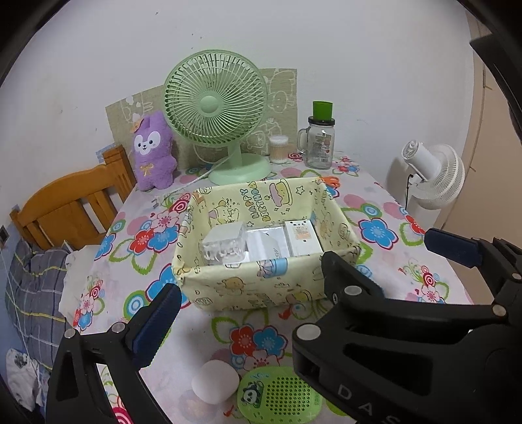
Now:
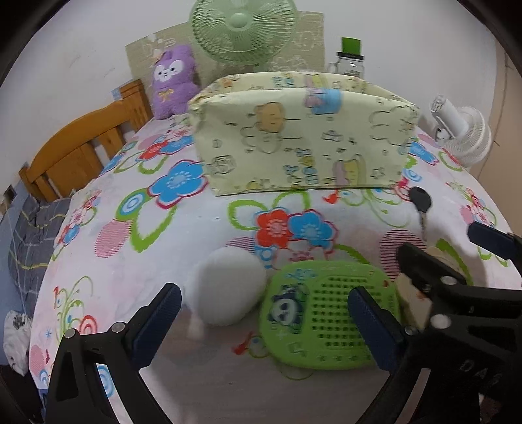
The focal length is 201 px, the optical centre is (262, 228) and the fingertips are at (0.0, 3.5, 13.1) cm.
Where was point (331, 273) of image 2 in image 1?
[279, 374]
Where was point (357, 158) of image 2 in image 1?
[303, 291]
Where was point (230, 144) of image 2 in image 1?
[207, 293]
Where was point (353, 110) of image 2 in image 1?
[297, 271]
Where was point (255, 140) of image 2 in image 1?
[224, 291]
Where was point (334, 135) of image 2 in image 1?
[283, 284]
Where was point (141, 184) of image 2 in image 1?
[139, 284]
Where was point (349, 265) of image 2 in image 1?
[291, 368]
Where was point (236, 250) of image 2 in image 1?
[219, 364]
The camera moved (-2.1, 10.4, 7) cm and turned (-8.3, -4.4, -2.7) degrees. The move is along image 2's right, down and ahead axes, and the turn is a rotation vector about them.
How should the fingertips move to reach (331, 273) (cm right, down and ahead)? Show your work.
Match in image 1: (279, 374)
Lens distortion: too large to triangulate
Estimated depth: about 12.6 cm
Right of the camera: about 4.6 cm
Down from the camera: about 3.0 cm
From the fingertips = (right, down, depth) - fingertips = (4.6, 3.0, 12.6) - (0.0, 3.5, 13.1) = (4.6, -0.5, -0.5) cm
Between the fingers? maybe
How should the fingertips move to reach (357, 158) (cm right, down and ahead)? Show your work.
Match in image 1: (303, 291)
Lens distortion: too large to triangulate
Estimated depth: about 15.5 cm
Right of the camera: about 8.3 cm
Down from the camera: about -6.1 cm
From the fingertips = (right, down, depth) - fingertips = (8.3, -6.1, 15.5) - (0.0, 3.5, 13.1) = (8.3, -9.6, 2.4) cm
Between the fingers? no
